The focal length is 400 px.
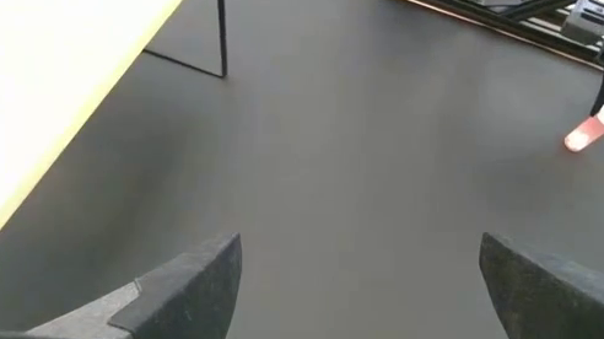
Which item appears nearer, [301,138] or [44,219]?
[44,219]

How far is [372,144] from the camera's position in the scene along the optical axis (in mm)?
421

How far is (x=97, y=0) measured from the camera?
0.910ft

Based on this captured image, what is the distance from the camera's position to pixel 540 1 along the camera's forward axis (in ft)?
1.619

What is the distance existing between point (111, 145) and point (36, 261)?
0.389ft

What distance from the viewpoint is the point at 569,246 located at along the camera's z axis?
388mm

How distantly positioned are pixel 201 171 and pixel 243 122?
6.9 cm

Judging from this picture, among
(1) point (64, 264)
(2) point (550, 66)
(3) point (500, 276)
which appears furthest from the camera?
(2) point (550, 66)

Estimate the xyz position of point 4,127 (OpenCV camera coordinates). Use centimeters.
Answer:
(-16.3, -2.3, 22.5)

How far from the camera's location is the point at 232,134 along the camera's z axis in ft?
1.341

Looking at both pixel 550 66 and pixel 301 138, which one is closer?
pixel 301 138

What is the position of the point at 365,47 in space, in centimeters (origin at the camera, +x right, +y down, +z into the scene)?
(7.8, -14.9, 48.7)

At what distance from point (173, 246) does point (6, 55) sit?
18.1 centimetres

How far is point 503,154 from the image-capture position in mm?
433

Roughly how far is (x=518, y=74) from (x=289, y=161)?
0.325 m

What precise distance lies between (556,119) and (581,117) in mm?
37

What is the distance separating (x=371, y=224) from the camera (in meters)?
0.378

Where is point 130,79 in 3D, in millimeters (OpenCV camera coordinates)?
(-179, -94, 427)

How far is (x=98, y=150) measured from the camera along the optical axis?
38.5 centimetres

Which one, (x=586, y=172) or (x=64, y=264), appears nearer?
(x=64, y=264)

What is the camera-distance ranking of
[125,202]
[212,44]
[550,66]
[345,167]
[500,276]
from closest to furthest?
[500,276] → [125,202] → [345,167] → [212,44] → [550,66]

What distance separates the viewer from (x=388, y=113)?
1.451ft

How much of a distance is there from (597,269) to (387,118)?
0.263m
